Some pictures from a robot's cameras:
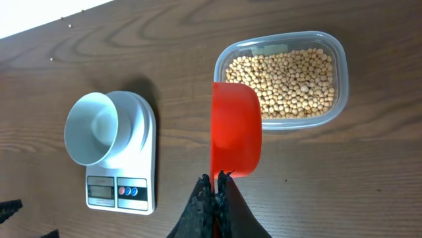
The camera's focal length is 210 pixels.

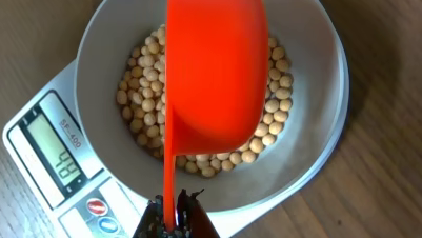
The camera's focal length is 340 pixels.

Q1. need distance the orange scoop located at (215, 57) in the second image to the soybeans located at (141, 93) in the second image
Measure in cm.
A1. 9.6 centimeters

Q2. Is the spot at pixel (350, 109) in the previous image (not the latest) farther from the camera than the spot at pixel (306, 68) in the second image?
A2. yep

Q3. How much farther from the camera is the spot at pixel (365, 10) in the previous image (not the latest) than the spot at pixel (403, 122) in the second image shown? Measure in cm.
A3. 8.6 centimeters

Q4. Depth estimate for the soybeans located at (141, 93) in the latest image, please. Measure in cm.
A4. 18.2 centimeters

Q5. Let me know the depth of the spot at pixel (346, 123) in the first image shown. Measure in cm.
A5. 29.3 centimeters

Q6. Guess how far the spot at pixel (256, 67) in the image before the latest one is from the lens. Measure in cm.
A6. 30.1 centimeters

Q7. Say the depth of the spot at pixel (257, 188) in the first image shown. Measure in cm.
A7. 32.0 centimeters

